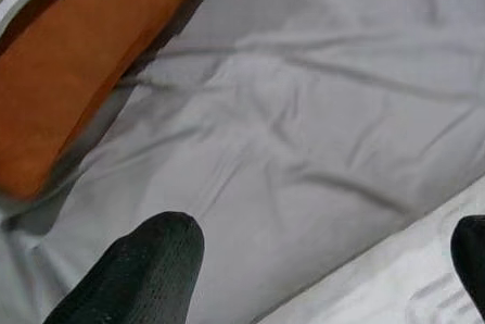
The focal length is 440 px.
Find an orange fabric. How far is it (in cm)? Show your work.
Location: (55, 64)
Edge pixels: (27, 6), (119, 77)
Size in pixels = sqrt((119 - 27)**2 + (77 - 6)**2) = 116 px
Actual size ~ 6.7 cm
Distance from the camera = focal length * actual size / size in pixels = 440 * 6.7 / 116 = 25.4 cm
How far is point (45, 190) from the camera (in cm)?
26.9
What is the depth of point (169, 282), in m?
0.081
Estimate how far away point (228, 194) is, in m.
0.274
